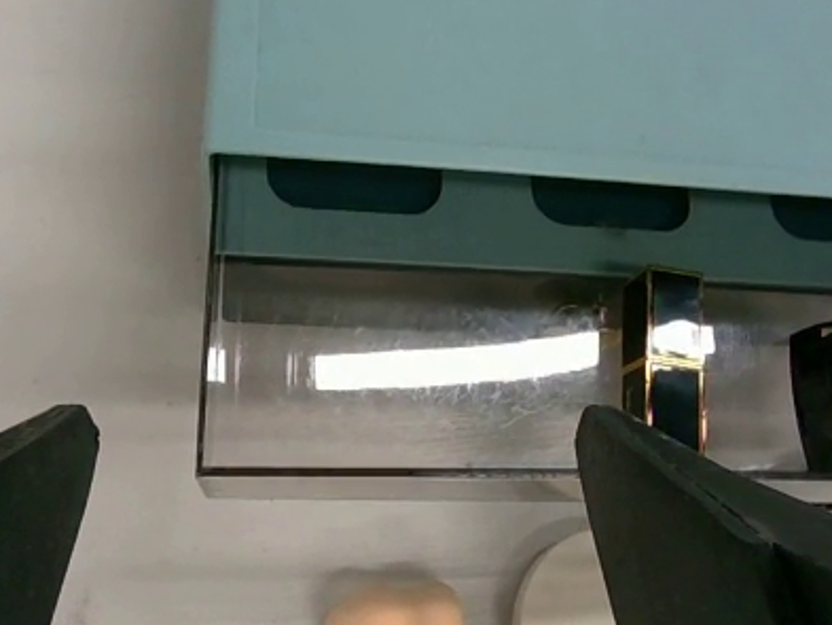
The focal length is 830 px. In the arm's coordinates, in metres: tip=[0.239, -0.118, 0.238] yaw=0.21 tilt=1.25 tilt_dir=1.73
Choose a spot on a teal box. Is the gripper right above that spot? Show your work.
Teal box: pixel (735, 47)
Where the gripper would land: (287, 555)
Error right in the picture: about 0.142 m
Error up in the picture: about 0.158 m
Picture right, in the arm's axes = (cos(yaw), sin(yaw)) = (cos(0.21), sin(0.21)) = (0.978, 0.208)
Picture up, in the arm's axes = (-sin(yaw), cos(yaw)) = (-0.208, 0.978)
Move = error right * picture right + error up * picture up = 0.142 * (0.978, 0.208) + 0.158 * (-0.208, 0.978) = (0.106, 0.184) m
Target = tip + move = (0.239, -0.118) + (0.106, 0.184) = (0.345, 0.066) m
Distance to move = sqrt(0.106^2 + 0.184^2) = 0.212 m
Lined up (within 0.02 m)? 0.212 >= 0.02, so no
